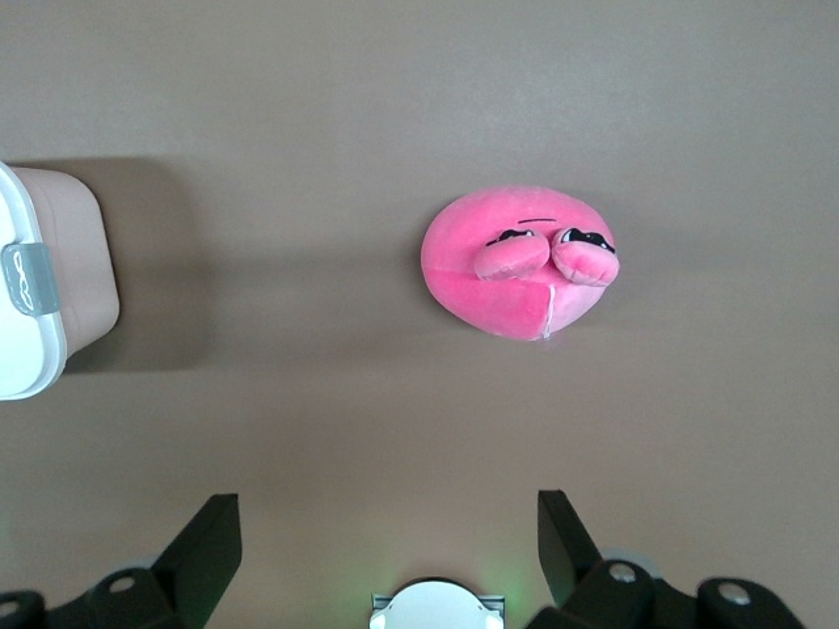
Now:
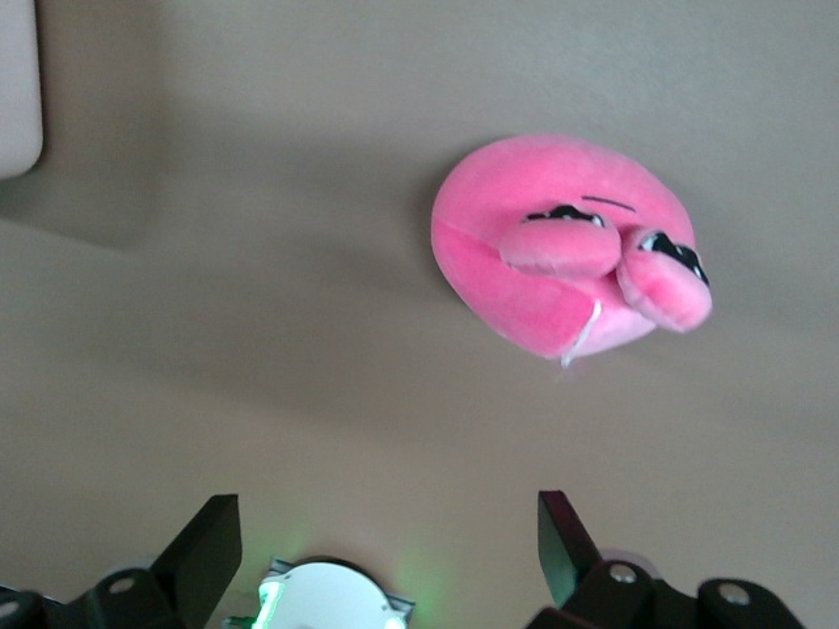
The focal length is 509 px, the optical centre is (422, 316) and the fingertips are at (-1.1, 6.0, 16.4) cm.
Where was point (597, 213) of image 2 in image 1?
[529, 229]
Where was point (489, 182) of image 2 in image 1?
[454, 232]
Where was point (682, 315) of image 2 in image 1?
[602, 274]
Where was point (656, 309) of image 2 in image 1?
[584, 276]
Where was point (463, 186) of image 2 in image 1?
[438, 240]
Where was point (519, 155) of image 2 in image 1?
[468, 207]
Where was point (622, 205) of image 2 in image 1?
[545, 219]
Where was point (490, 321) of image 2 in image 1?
[486, 326]
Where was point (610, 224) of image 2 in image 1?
[538, 233]
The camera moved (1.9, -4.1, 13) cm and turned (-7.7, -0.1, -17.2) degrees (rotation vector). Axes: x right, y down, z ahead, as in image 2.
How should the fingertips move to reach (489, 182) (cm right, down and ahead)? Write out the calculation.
Same point in image 1: (454, 232)
Lens distortion: small
Without the rotation = (454, 232) rotated by (7.7, 0.1, 17.2) degrees = (490, 175)
Disparity in y = 175 − 182 = -7 px, too small to triangulate
Depth ≈ 32.7 cm
Right of the camera = (x − centre x) × depth ÷ focal length = (489 − 422) × 32.7 ÷ 509 = 4.3 cm
Down from the camera = (y − centre y) × depth ÷ focal length = (182 − 316) × 32.7 ÷ 509 = -8.6 cm
From the fingertips = (right, down, depth) − fingertips = (4.3, -8.6, 32.7) − (-1.1, 6.0, 16.4) = (5.4, -14.6, 16.3) cm
Between the fingers? no
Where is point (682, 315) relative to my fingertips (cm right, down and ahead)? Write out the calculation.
Same point in image 1: (602, 274)
Lens distortion: small
Without the rotation = (602, 274) rotated by (7.7, 0.1, 17.2) degrees = (620, 262)
Disparity in x = 620 − 682 = -62 px
Pixels from centre = 620 − 422 = 198 px
Depth = (focal length × move right − pixels from centre × move ahead) ÷ disparity = (509 × 1.9 − 198 × 13) ÷ (-62) = (967.1 − 2574) ÷ (-62) = -1606.9 ÷ (-62) = 25.9 cm
Right of the camera = (x − centre x) × depth ÷ focal length = (682 − 422) × 25.9 ÷ 509 = 13.2 cm
Down from the camera = (y − centre y) × depth ÷ focal length = (315 − 316) × 25.9 ÷ 509 = -0.1 cm
From the fingertips = (right, down, depth) − fingertips = (13.2, -0.1, 25.9) − (-1.1, 6.0, 16.4) = (14.3, -6.1, 9.5) cm
Between the fingers? no
